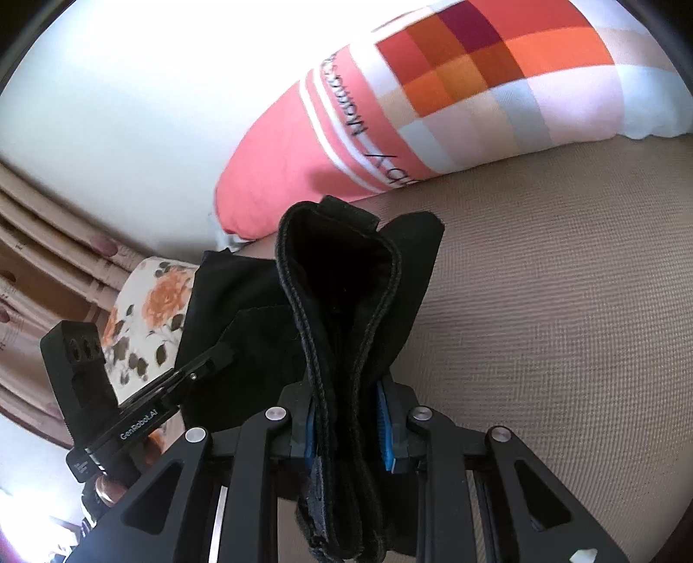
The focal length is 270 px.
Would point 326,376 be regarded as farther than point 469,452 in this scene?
Yes

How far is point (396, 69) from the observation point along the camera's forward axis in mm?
154

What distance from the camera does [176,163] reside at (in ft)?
1.385

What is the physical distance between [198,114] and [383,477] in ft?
1.607

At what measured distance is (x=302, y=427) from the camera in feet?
0.249

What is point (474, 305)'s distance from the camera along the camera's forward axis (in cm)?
17.9

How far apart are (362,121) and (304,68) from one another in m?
0.139

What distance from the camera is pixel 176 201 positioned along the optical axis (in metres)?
0.552

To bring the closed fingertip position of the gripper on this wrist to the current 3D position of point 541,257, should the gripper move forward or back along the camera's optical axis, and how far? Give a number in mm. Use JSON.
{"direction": "forward", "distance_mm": 24}

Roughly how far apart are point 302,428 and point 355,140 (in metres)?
0.233

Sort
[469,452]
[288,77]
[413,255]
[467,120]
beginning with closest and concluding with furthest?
[469,452]
[413,255]
[467,120]
[288,77]

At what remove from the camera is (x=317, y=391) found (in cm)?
8.5

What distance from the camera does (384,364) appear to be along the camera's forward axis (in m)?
0.098

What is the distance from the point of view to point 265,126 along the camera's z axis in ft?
0.919

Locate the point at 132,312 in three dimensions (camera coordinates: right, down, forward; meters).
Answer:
(-0.634, 0.052, 0.613)

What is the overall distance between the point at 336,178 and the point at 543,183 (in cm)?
20.9

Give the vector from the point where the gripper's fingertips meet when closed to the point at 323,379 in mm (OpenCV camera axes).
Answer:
(-8, -8, -44)

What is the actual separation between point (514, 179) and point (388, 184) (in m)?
0.130

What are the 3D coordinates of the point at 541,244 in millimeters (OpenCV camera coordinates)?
(145, -38, 156)

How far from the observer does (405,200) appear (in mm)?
268

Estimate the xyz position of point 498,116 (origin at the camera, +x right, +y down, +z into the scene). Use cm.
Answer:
(11.7, -13.6, 14.4)

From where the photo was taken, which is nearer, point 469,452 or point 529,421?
point 469,452

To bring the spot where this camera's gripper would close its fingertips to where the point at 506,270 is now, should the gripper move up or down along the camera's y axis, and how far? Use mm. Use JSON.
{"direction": "up", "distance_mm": 54}

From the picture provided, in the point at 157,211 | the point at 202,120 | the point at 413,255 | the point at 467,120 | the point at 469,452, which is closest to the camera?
the point at 469,452

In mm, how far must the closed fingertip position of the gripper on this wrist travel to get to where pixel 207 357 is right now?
127

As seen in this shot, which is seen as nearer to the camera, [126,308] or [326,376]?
[326,376]

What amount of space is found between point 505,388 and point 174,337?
0.690m
